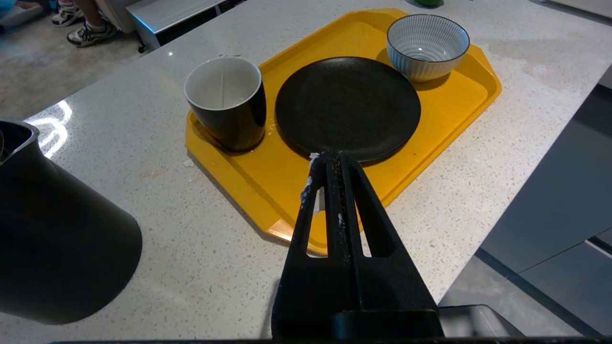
- How far does the camera sit from pixel (216,308)?
(A) 32.2 centimetres
(B) 58.3 centimetres
- (A)
- how far apart pixel (194,166) and pixel (517,245)
(A) 195.8 centimetres
(B) 98.5 centimetres
- (B)
- Give the 3D distance separating pixel (192,234) and pixel (549,245).
(A) 95.1 centimetres
(B) 20.3 centimetres
(C) 44.0 centimetres
(D) 205.5 centimetres
- (A)
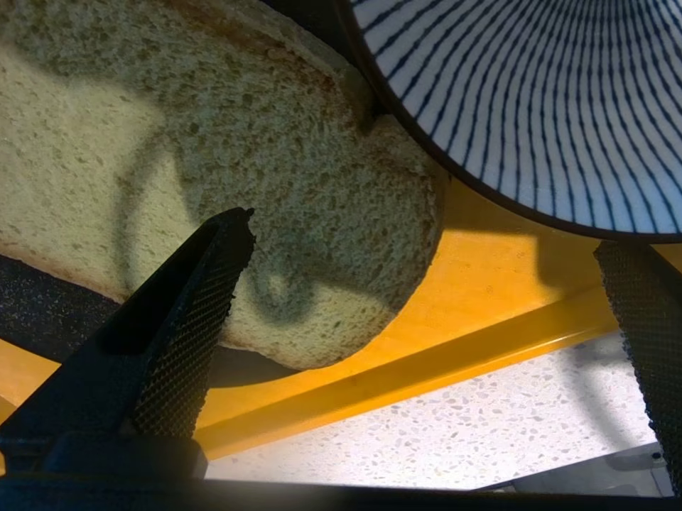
- How far does the camera sit from pixel (540,377)?
(A) 9.1 centimetres
(B) 4.3 centimetres
(C) 41.1 centimetres
(D) 19.4 centimetres
- (D)
- how far apart pixel (540,377) and pixel (510,474)
(A) 15.4 centimetres
(B) 1.9 centimetres
(C) 7.6 centimetres
(D) 3.8 centimetres
- (C)
- Give the 3D distance separating pixel (437,290) and pixel (455,316). I need it in cm.
- 1.5 centimetres
